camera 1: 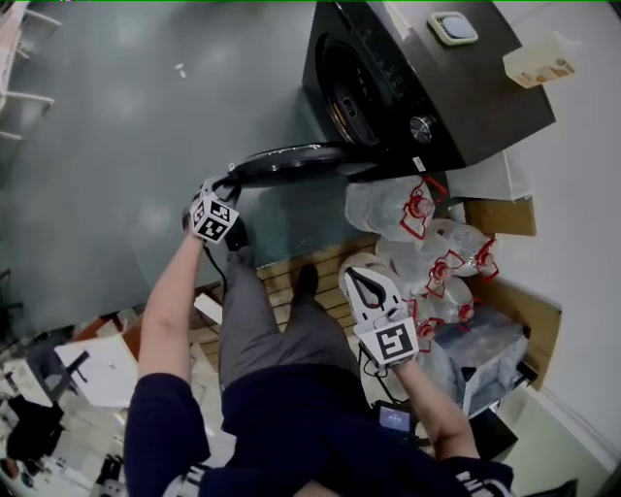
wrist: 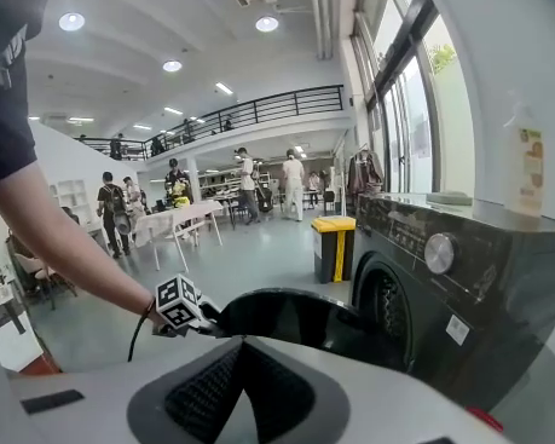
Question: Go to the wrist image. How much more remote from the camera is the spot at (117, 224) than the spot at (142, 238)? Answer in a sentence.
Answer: The spot at (117, 224) is more remote from the camera than the spot at (142, 238) by 0.9 m.

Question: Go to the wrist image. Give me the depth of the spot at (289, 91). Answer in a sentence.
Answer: The spot at (289, 91) sits 5.1 m from the camera.

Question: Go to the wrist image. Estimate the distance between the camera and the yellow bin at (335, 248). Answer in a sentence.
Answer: The yellow bin at (335, 248) lies at roughly 1.6 m from the camera.

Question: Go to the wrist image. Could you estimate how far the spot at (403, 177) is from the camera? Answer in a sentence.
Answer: From where the picture was taken, the spot at (403, 177) is about 2.6 m away.

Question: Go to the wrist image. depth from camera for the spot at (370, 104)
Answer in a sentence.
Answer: By my estimate, the spot at (370, 104) is 3.7 m from the camera.

